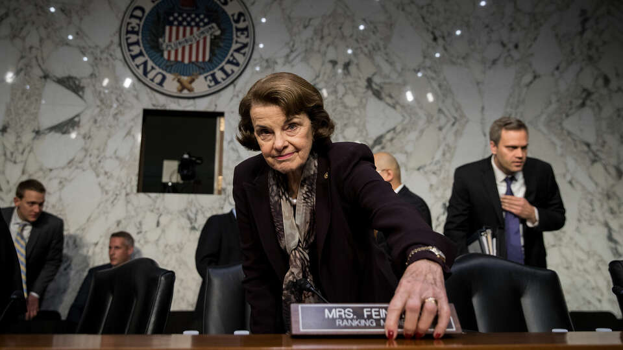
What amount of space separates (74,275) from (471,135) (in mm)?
3663

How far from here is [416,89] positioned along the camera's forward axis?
16.2 feet

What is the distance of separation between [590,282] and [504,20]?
2532mm

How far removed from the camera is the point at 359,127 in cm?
480

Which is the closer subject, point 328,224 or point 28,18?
point 328,224

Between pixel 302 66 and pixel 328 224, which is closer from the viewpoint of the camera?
pixel 328 224

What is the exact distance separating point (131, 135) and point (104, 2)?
4.12ft

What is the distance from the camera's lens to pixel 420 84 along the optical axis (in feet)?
16.2

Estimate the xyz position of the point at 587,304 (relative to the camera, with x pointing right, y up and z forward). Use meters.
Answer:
(2.40, -1.13, 4.62)

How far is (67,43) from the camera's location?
4.69 meters

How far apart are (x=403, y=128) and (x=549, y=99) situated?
1.43m

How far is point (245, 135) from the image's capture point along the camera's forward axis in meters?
1.56

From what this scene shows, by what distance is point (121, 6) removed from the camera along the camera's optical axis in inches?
189

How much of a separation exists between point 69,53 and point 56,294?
208 centimetres

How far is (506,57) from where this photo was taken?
5.04 metres

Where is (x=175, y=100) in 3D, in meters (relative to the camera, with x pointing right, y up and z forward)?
(-1.21, 0.66, 4.73)

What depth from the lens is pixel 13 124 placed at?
4539mm

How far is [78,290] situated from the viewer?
439 cm

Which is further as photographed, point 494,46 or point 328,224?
point 494,46

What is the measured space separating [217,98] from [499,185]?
2.62 metres

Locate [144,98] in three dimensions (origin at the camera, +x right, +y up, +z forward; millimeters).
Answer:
(-1477, 680, 4699)
